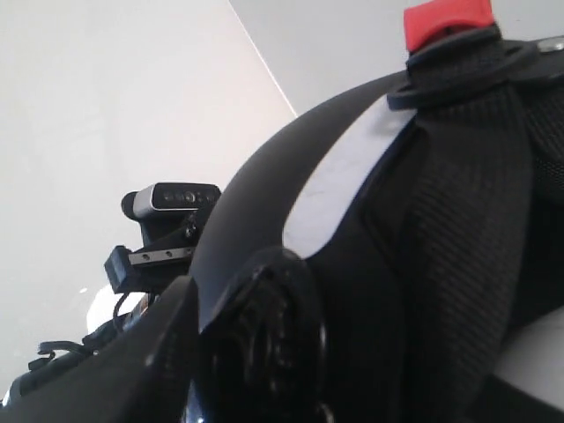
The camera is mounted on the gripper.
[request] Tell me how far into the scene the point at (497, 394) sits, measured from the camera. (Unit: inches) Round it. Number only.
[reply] 3
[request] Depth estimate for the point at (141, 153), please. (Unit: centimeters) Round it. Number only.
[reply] 75
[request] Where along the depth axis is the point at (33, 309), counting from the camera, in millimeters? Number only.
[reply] 696
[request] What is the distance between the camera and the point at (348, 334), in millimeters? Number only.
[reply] 83
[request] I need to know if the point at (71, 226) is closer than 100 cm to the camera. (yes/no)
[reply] yes
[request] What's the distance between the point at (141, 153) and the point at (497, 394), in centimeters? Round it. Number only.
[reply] 74
